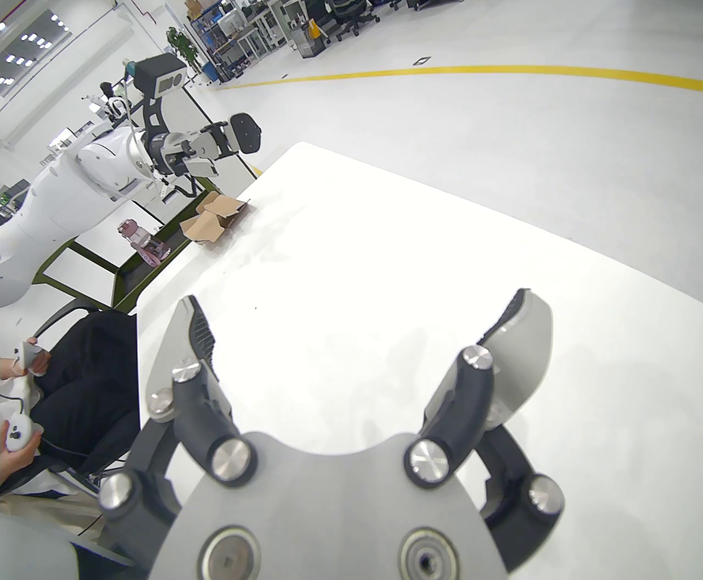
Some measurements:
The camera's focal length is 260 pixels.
- In terms of depth, which comes first from the camera: point [299, 165] or point [398, 194]?
- Point [398, 194]
- Give me the range from the camera to point [378, 336]. No need to be exact.
- 31 centimetres
- Along the viewing direction, how far away is point [592, 399]? No need to be exact.
- 19 centimetres
- As seen in the photo, which lies farther from the camera: point [338, 209] or point [492, 163]?
- Point [492, 163]
- i need the depth for point [246, 322]
No need to be exact.
- 42 centimetres
- Taking depth into account, what's the distance between point [299, 165] and point [592, 399]? No need to be exact.
- 63 centimetres
